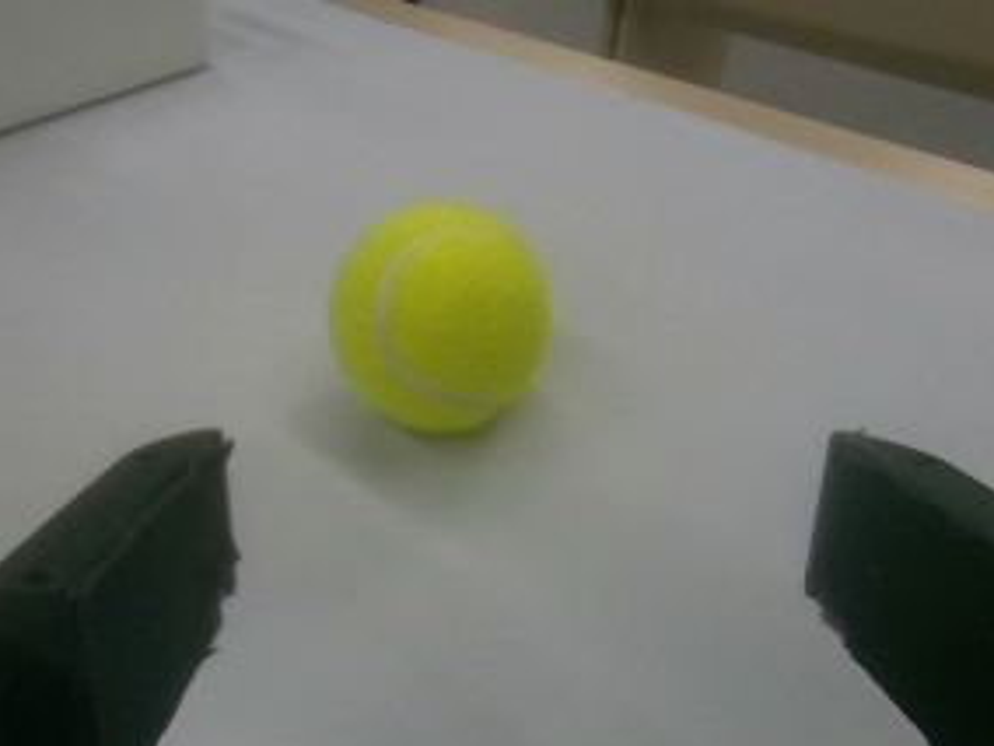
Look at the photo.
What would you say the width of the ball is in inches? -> 2.5
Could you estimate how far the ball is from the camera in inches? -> 7.9
